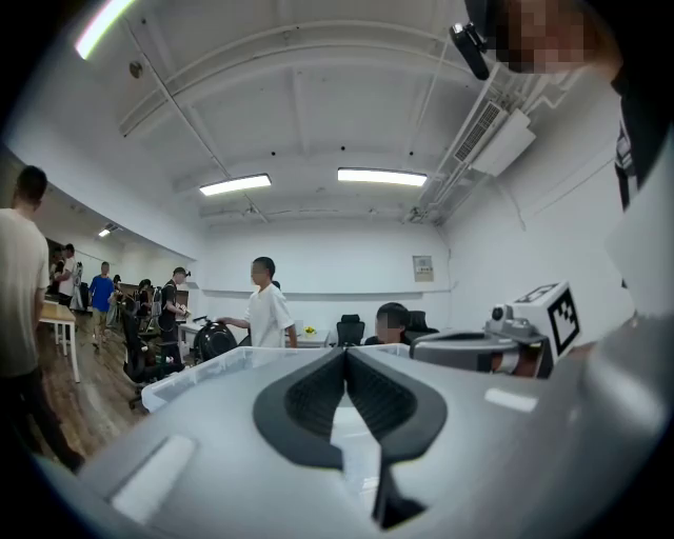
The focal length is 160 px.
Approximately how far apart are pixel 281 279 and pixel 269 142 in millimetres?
2348

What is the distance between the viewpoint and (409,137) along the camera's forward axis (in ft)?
5.38

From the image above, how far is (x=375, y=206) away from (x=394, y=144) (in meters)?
1.16

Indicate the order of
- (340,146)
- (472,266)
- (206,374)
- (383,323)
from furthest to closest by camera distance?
(472,266) > (340,146) > (383,323) > (206,374)

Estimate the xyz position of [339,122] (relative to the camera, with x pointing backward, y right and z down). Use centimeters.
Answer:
(-159.2, 0.9, -186.5)

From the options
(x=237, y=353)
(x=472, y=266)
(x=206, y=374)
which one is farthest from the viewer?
(x=472, y=266)

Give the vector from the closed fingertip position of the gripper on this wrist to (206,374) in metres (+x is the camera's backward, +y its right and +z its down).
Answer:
(-0.161, -0.322, 0.198)

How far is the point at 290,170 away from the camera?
2.30 m

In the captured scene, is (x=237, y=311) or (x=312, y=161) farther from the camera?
(x=237, y=311)

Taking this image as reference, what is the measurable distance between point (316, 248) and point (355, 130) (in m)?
2.13

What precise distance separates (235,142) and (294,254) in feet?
7.14

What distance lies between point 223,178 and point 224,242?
1505 millimetres

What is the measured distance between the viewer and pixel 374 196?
2.89 m

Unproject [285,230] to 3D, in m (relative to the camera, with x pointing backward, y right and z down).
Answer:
(-3.220, -1.122, -0.833)

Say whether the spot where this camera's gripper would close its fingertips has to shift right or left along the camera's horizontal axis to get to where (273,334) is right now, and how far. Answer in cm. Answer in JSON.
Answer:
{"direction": "left", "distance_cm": 51.3}

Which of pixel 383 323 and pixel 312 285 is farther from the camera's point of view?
pixel 312 285

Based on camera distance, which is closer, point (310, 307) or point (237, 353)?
point (237, 353)

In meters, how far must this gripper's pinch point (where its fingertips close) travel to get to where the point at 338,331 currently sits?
2.68

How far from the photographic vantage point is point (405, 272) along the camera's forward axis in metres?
2.98

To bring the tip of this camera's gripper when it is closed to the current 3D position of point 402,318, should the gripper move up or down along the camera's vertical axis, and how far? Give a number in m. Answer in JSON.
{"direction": "down", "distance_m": 0.253}

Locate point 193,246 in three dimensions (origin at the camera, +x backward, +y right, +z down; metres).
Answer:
(-2.789, -3.239, -0.498)

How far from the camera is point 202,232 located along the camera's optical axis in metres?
3.04

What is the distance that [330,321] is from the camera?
285.7 cm

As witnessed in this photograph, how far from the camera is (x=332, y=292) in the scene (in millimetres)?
2938

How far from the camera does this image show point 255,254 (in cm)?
312.2

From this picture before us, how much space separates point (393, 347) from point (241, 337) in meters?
3.35

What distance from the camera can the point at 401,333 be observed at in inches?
36.75
